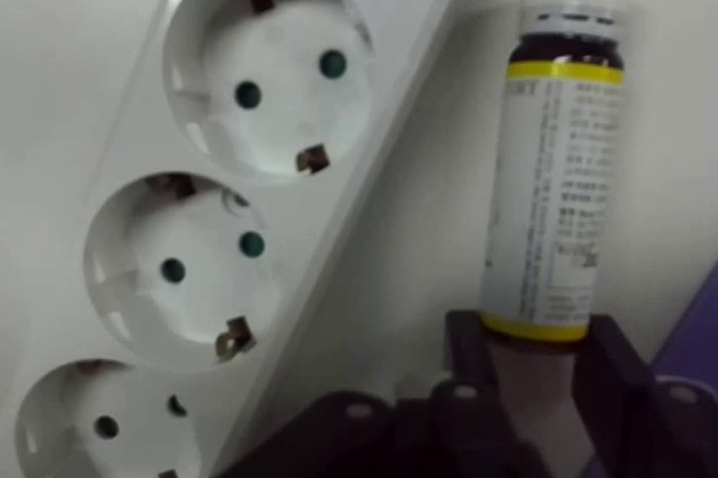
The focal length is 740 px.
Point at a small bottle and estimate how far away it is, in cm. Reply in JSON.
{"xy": [560, 128], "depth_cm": 15.1}
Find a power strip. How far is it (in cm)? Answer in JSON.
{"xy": [197, 234], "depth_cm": 16.0}
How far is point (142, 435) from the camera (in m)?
0.175
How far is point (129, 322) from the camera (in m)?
0.160
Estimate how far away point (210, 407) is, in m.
0.161
